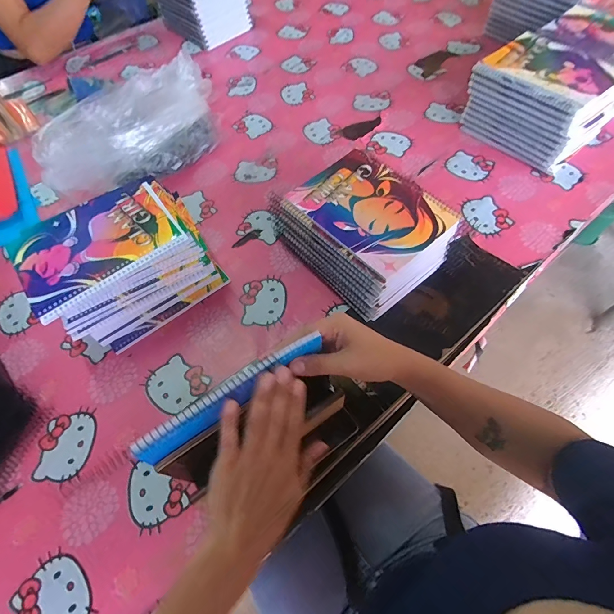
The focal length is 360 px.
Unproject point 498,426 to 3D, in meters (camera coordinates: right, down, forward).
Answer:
(0.205, 0.128, 0.387)

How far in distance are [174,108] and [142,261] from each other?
0.360m

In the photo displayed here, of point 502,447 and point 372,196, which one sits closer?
point 502,447

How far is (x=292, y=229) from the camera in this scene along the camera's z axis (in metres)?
0.536

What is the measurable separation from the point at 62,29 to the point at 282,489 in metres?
1.208

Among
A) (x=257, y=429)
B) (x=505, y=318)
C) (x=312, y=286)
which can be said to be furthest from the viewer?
(x=505, y=318)

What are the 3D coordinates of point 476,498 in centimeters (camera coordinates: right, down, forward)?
(56.5, 63.6, 119.9)

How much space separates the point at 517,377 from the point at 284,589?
123.3 cm

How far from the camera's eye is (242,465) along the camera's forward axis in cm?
32.6

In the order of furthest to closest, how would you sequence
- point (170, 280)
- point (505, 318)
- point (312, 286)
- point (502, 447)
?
1. point (505, 318)
2. point (312, 286)
3. point (170, 280)
4. point (502, 447)

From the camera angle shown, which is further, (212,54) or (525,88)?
(212,54)

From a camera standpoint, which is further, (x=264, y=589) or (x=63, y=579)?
(x=264, y=589)

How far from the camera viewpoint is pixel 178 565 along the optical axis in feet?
1.299

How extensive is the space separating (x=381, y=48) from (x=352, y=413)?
0.929 m

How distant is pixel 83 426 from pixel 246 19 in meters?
1.087

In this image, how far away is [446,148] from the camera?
715 millimetres

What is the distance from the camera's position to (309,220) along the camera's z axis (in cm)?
49.4

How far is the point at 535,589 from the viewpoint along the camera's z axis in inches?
10.40

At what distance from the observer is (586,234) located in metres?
1.364

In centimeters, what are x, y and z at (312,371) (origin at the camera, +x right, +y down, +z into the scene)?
(0.6, 6.5, 36.3)

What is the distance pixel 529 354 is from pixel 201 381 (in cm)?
140.4

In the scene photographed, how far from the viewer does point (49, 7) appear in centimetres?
90.4

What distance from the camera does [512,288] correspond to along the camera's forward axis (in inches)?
21.77
